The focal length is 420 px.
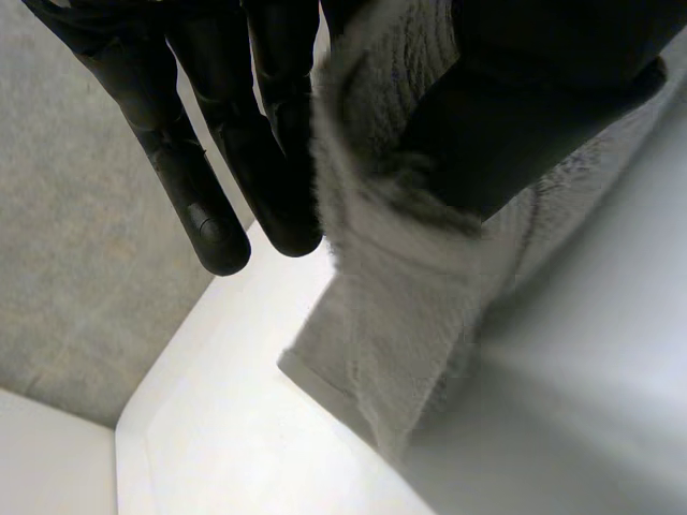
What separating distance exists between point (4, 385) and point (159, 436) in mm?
262

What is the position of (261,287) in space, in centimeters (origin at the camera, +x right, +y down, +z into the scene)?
(-11.9, 3.7, 60.3)

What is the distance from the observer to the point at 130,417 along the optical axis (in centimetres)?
65.3

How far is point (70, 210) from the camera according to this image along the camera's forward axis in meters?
0.624

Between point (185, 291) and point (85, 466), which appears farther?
point (185, 291)

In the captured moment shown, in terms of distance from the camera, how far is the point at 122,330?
0.684 meters

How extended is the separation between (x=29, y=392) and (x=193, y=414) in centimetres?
29.9

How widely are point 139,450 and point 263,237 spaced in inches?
13.83

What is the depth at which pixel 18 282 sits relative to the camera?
1.989ft

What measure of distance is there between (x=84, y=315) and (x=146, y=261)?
12.4 centimetres

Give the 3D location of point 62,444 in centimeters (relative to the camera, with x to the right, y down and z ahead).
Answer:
(-38.7, 25.3, 57.4)

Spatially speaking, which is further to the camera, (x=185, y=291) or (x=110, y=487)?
(x=185, y=291)

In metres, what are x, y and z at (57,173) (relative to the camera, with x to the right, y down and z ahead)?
(-0.420, -0.129, 0.610)

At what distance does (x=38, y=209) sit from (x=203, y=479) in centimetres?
45.4

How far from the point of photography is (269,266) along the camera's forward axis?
2.000 feet

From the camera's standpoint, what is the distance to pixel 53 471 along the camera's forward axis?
51.9cm

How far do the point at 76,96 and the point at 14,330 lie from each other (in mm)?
356

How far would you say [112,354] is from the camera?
2.234 feet

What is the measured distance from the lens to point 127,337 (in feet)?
2.258

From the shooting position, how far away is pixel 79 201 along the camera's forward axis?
24.75 inches

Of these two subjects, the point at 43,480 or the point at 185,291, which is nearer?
the point at 43,480
